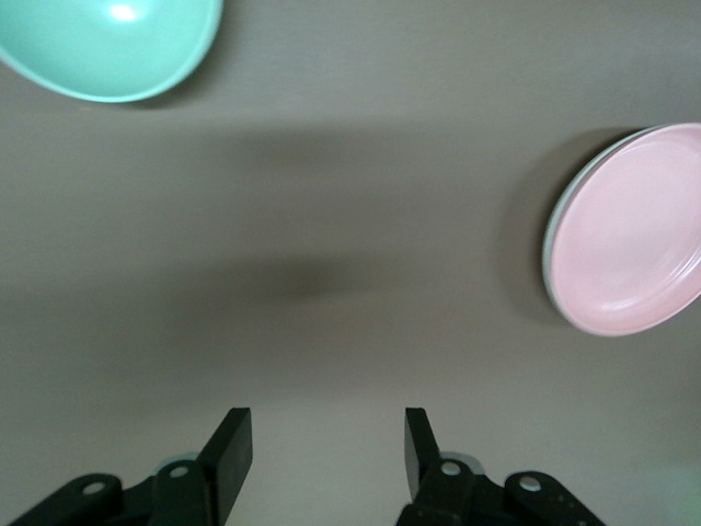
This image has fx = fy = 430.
(1) Quick one: depth of point <449, 264>?
Solution: about 388 millimeters
(2) Could you work out the distance between point <450, 449> and point <526, 503>?
Solution: about 420 millimeters
(3) Depth estimate for point <305, 429>, please.
Solution: about 435 millimeters
(4) Distance of point <331, 26> from the lens?
Solution: about 297 millimeters
(5) Which of point <343, 96> and point <526, 503> is at the greater distance from the camera?
Solution: point <343, 96>
